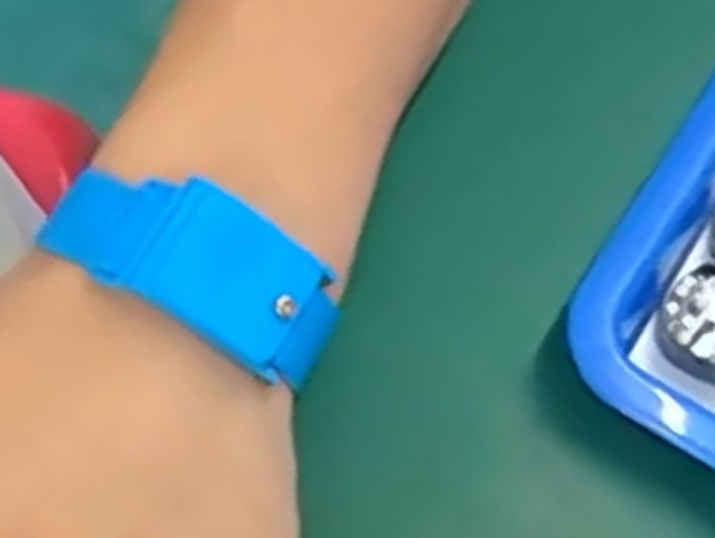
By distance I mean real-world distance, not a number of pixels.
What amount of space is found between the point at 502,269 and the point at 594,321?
0.661m

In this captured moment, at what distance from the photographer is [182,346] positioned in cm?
24.7

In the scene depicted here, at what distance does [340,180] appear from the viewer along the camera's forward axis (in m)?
0.270

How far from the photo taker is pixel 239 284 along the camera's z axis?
239 mm

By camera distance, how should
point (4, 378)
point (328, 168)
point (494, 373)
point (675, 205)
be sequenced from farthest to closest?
point (494, 373) > point (675, 205) > point (328, 168) > point (4, 378)

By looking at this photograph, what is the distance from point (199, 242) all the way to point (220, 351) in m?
0.024

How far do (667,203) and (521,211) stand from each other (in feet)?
2.104

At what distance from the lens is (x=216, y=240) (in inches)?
9.43

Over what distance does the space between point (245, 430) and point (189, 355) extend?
0.062 ft

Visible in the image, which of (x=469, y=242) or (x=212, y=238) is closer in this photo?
(x=212, y=238)

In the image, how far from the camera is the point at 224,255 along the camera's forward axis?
0.239 m

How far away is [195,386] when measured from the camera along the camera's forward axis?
244 mm

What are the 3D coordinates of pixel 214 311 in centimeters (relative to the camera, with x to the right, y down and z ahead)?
(-2.8, 0.8, 23.8)

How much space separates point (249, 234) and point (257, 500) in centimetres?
5.3

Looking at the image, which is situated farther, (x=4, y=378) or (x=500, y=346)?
(x=500, y=346)

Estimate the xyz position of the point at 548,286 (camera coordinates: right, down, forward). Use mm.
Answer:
(138, 13, 904)

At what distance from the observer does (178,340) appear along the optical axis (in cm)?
24.7

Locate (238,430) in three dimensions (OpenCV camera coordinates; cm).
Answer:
(-2.4, 3.2, 24.7)

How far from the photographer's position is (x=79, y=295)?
247 mm

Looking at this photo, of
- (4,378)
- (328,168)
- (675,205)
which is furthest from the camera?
(675,205)

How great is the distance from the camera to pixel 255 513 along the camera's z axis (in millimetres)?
244

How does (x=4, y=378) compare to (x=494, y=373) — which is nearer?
(x=4, y=378)
